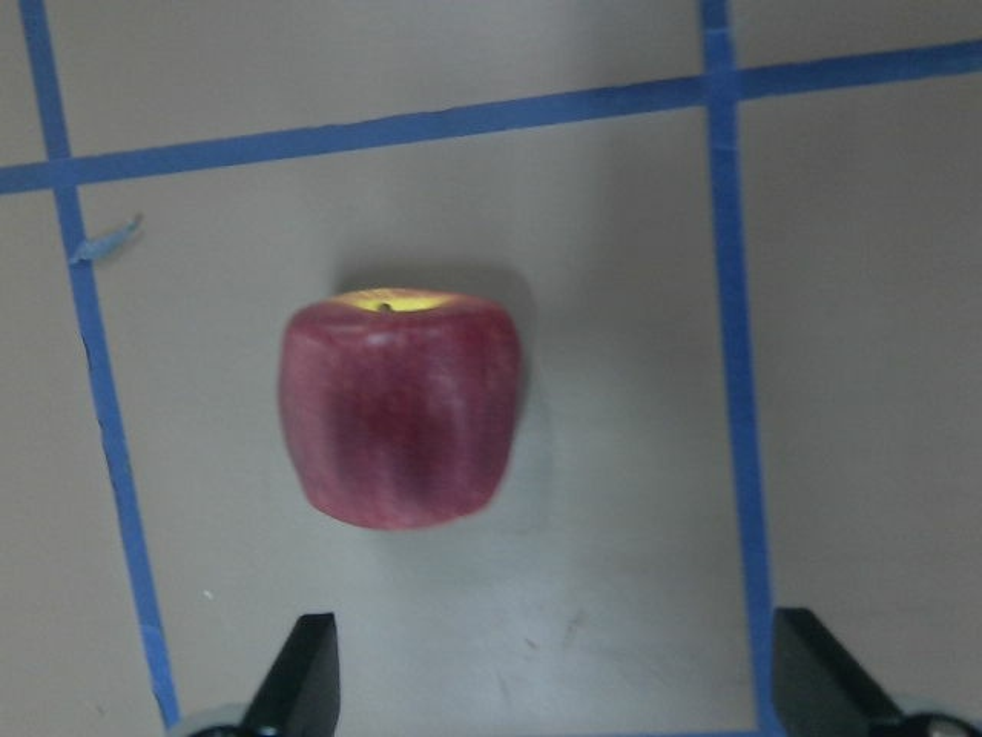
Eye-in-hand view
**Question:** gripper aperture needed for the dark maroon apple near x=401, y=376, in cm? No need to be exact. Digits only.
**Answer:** 8

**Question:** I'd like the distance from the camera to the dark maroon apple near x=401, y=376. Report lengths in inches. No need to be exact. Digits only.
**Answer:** 9

